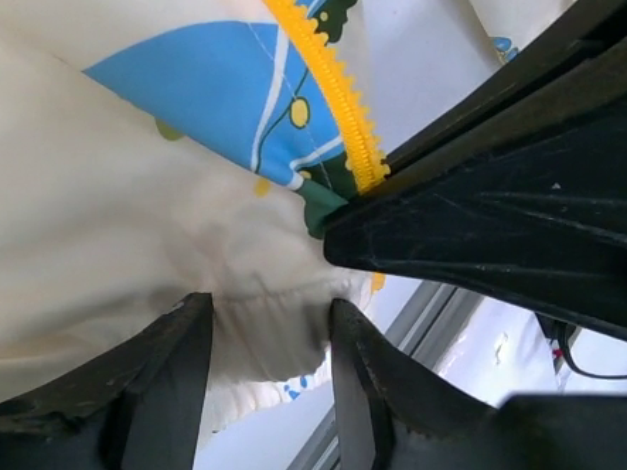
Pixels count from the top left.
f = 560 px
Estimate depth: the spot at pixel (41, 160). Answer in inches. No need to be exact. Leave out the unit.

6

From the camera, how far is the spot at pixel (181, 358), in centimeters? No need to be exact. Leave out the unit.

11

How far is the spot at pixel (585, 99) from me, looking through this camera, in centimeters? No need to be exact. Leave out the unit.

10

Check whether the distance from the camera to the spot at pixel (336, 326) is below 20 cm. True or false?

True

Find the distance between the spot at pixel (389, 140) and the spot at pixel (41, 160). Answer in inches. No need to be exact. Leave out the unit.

7

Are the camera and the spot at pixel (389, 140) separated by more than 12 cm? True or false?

True

